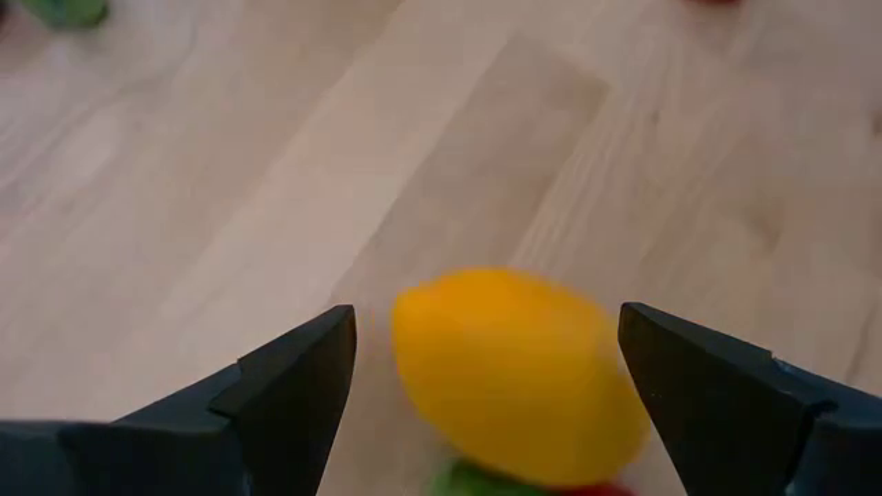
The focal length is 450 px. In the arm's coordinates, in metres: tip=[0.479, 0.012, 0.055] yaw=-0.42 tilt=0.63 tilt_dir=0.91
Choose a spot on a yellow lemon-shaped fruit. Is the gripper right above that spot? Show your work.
Yellow lemon-shaped fruit: at (517, 372)
Where the gripper would land: (481, 332)
Error right in the image ≈ 0.009 m
Error up in the image ≈ -0.009 m
Image right, in the arm's axes = (cos(yaw), sin(yaw)) = (cos(-0.42), sin(-0.42)) = (0.913, -0.408)
Image up, in the arm's axes = (-sin(yaw), cos(yaw)) = (0.408, 0.913)
Move = error right × image right + error up × image up = 0.009 × (0.913, -0.408) + (-0.009) × (0.408, 0.913) = (0.005, -0.012) m
New position = tip + move = (0.479, 0.012) + (0.005, -0.012) = (0.484, 0.000) m
Length of the move = √(0.005² + (-0.012)²) = 0.013 m
Lined up (within 0.02 m)? 0.013 < 0.02, so yes
